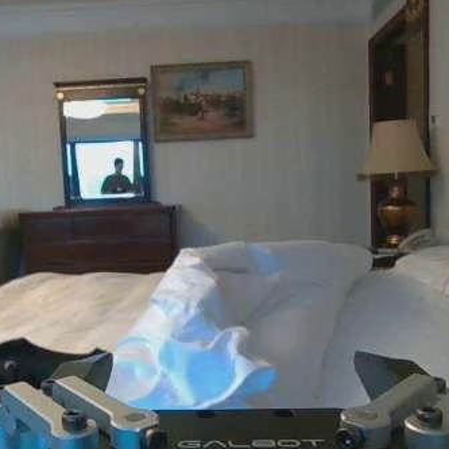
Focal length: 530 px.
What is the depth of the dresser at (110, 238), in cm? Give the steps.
Actual size: about 112.5 cm
Endpoints: (23, 238), (177, 238)
Size in pixels = 177 - 23 = 154 px
Depth = focal length * actual size / size in pixels = 530 * 112.5 / 154 = 387.2 cm
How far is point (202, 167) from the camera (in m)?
4.292
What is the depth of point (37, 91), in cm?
424.9
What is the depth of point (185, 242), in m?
4.348
